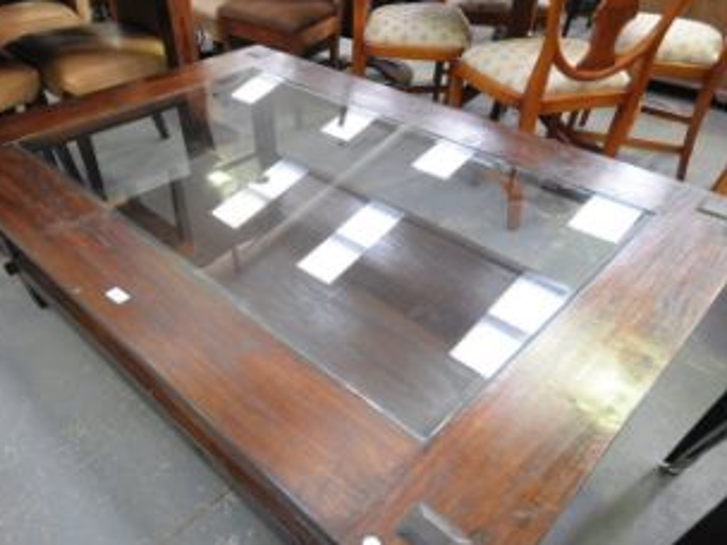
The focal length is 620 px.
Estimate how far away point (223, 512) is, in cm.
117.8
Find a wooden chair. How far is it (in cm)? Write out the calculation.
Pixel: (570, 68)
Opposite edges: (450, 99), (685, 5)
Size in pixels = √((685 − 450)² + (99 − 5)²) = 253 px
Actual size ≈ 64.0 cm
Distance = focal length × actual size ÷ size in pixels = 620 × 64.0 ÷ 253 = 156.8 cm
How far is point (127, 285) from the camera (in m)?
0.978
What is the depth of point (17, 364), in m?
1.424
